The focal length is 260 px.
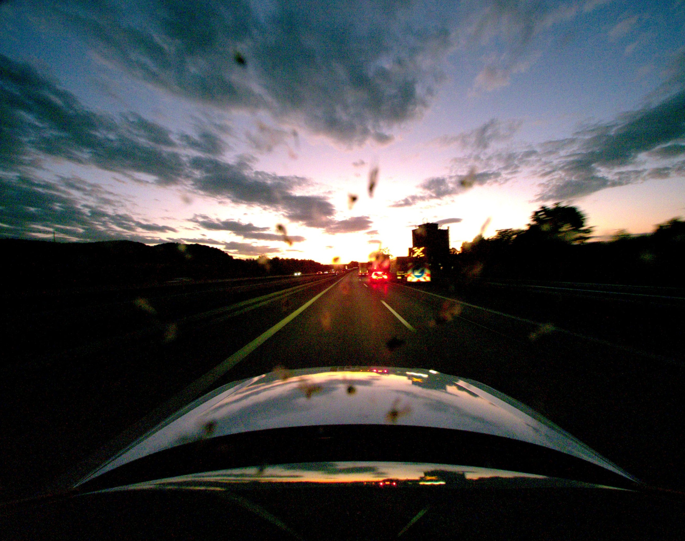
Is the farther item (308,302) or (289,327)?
(308,302)

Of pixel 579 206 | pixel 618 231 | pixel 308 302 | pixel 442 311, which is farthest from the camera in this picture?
pixel 618 231

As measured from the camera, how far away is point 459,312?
356 inches

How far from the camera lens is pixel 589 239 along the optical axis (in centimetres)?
4032

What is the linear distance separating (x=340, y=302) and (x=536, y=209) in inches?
1895

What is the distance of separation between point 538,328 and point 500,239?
2500 inches

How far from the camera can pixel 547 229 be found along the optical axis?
4060 cm

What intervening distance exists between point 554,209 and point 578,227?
5286 mm

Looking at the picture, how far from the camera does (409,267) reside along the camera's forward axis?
1074 inches

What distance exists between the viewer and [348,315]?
881 centimetres

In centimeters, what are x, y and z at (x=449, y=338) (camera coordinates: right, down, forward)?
(224, 150, 562)

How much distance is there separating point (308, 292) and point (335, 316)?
424 inches

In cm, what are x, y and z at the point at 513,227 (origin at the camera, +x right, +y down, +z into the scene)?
(3886, -959, 5995)

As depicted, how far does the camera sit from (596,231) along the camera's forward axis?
1516 inches

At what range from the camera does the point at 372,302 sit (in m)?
12.4

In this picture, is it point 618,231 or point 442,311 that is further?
point 618,231

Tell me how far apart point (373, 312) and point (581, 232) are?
46.2 m

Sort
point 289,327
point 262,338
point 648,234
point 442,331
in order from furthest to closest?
1. point 648,234
2. point 289,327
3. point 442,331
4. point 262,338

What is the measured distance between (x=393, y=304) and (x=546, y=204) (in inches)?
1889

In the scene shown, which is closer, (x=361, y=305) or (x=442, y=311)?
(x=442, y=311)

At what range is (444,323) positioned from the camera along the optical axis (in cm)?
717

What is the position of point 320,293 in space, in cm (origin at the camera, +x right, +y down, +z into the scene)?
(-183, 168, 1771)

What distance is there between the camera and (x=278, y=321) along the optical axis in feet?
25.9
